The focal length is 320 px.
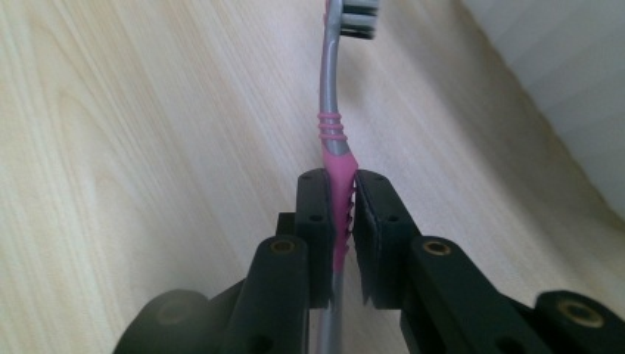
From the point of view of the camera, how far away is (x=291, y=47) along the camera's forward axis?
14.2 cm

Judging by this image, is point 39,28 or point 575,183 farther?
point 39,28

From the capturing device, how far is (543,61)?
11.4 centimetres

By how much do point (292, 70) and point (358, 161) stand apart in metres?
0.05

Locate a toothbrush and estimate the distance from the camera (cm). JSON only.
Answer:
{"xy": [333, 139], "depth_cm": 9.7}

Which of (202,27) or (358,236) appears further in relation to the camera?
(202,27)

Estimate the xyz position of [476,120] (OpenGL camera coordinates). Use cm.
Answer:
(6.9, 2.4, -13.3)

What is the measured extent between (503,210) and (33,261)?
0.634 ft

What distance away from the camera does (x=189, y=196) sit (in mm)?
134

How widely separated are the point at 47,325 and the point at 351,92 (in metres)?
0.16

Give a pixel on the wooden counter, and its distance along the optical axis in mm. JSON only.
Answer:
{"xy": [148, 148], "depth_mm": 138}

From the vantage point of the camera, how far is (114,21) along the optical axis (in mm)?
148

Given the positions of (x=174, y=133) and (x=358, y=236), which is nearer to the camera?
(x=358, y=236)

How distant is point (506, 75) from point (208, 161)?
5.18 inches

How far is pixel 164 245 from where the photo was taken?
13.1cm

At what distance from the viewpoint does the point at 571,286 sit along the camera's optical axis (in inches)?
4.82

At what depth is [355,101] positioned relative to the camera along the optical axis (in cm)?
13.7

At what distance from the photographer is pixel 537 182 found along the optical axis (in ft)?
0.42

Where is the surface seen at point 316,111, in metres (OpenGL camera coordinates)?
(0.002, 0.028, -0.137)
